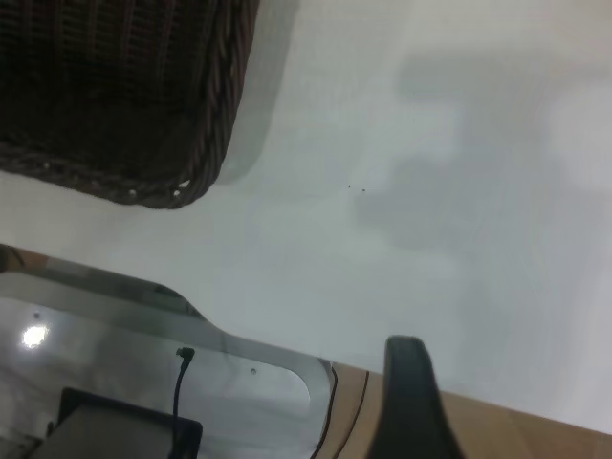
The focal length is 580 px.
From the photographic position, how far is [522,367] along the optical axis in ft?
1.330

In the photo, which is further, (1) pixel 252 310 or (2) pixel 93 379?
(2) pixel 93 379

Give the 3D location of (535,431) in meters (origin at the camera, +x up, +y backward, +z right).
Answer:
(-0.477, -1.418, 0.568)

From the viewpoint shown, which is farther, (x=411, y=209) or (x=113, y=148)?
(x=411, y=209)

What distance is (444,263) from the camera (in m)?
0.395

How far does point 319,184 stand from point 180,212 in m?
0.101

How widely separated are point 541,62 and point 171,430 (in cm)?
63.0

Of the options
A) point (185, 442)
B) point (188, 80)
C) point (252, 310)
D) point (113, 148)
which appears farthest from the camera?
point (185, 442)

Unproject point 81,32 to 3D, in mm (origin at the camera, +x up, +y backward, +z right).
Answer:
(129, -375, -140)

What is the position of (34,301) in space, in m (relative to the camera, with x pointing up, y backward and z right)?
(-0.090, -0.783, -0.355)

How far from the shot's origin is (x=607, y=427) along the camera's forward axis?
0.409m

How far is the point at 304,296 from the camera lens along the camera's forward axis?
0.414m

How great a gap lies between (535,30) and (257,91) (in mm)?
175

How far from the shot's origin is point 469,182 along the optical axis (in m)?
0.380

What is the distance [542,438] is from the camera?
1419 mm

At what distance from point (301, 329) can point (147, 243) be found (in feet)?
0.416

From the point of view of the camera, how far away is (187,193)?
11.96 inches

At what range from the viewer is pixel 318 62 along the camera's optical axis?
37.4 centimetres

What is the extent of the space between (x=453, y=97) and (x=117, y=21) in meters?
0.218

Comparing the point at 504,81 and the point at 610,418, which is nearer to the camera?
the point at 504,81

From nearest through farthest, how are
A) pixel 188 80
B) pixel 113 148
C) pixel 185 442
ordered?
pixel 113 148
pixel 188 80
pixel 185 442

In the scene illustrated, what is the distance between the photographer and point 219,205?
0.406m

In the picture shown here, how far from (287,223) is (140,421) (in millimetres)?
495
